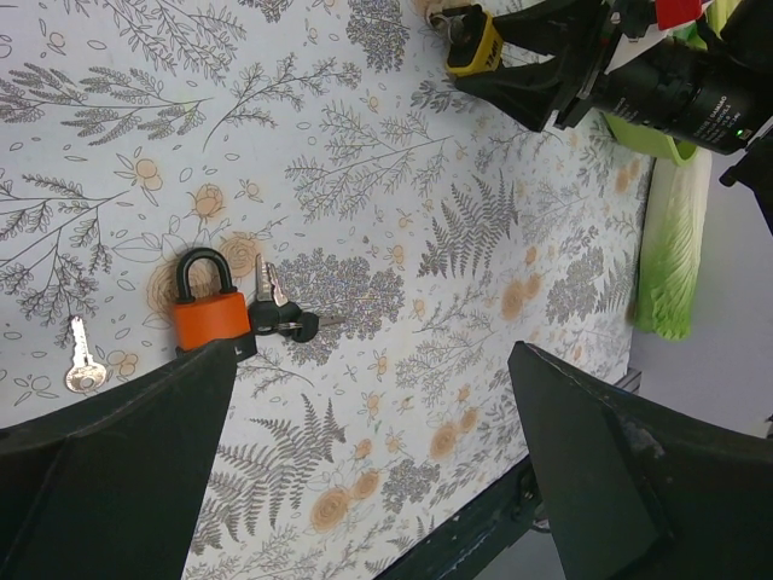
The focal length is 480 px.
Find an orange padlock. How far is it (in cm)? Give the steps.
Pixel: (215, 317)
Edge pixels: (173, 313), (244, 299)
Size in the image = √((244 - 173)² + (313 - 299)²) = 72 px
True size ≈ 4.1 cm
Distance = focal length · true size / size in the image = 480 · 4.1 / 72 = 27.3 cm
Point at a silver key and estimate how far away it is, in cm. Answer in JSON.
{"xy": [87, 375], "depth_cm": 25.8}
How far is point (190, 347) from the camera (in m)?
0.274
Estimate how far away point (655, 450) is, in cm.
7.3
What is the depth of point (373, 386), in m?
0.409
